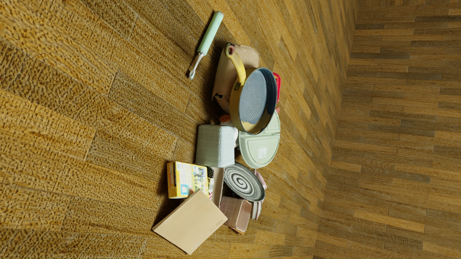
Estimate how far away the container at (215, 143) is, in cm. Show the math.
Edges: (215, 124), (215, 167)
Real span ≈ 12.0 cm
Span in the image = 167 − 124 = 43 px
Focal length ≈ 330 px
Distance = focal length × real span / span in the image = 330 × 12.0 / 43 = 92.1 cm
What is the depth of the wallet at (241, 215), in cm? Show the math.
Edges: (249, 202), (236, 231)
Real span ≈ 12.0 cm
Span in the image = √((249 − 236)² + (231 − 202)²) = 32 px
Distance = focal length × real span / span in the image = 330 × 12.0 / 32 = 123.8 cm
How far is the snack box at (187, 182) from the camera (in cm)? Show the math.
Edges: (167, 180), (207, 180)
Real span ≈ 10.4 cm
Span in the image = 207 − 167 = 40 px
Distance = focal length × real span / span in the image = 330 × 10.4 / 40 = 85.8 cm
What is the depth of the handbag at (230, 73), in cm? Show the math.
Edges: (254, 48), (218, 104)
Real span ≈ 19.6 cm
Span in the image = √((254 − 218)² + (104 − 48)²) = 67 px
Distance = focal length × real span / span in the image = 330 × 19.6 / 67 = 96.5 cm
